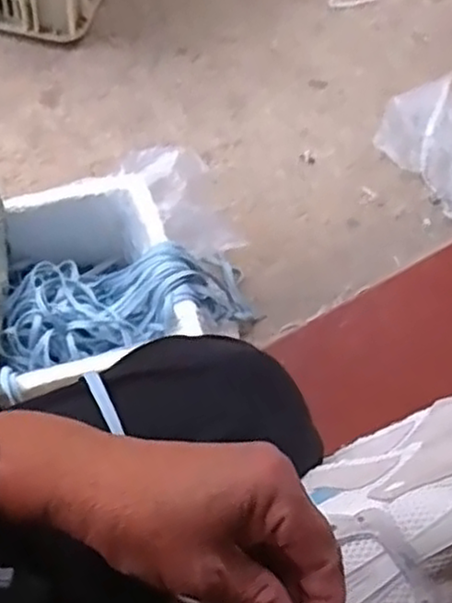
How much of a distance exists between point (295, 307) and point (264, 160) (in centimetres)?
25.2

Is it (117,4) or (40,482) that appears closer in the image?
(40,482)

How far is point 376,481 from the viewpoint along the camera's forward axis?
40.3cm

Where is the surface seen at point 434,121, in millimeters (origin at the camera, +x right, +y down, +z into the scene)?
(300, -252, 1134)

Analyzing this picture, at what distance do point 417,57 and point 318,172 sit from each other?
28.2cm

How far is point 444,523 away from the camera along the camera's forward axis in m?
0.362

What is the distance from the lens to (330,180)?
3.634ft

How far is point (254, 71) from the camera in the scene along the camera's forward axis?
1204mm

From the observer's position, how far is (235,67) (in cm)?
121.4

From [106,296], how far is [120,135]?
1.220 feet

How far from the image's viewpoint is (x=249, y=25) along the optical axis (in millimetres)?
1251

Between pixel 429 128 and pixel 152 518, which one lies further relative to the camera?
pixel 429 128

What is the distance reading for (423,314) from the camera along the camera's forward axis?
3.189 feet

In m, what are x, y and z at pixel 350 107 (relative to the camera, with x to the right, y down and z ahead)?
(0.184, -0.282, 1.173)

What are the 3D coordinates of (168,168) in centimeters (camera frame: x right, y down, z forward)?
(-6.8, -14.5, 86.3)

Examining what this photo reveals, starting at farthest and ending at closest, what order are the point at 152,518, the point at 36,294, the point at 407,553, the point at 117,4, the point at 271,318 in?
the point at 117,4 → the point at 271,318 → the point at 36,294 → the point at 407,553 → the point at 152,518

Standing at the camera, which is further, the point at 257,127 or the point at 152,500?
the point at 257,127

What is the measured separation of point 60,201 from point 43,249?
63mm

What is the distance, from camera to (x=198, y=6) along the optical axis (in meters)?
1.267

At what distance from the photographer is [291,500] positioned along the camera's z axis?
0.273 metres

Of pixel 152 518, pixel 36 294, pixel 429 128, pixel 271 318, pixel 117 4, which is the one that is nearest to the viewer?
pixel 152 518

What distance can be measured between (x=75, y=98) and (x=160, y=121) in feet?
0.451

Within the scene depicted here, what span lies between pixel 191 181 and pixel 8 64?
49.7cm
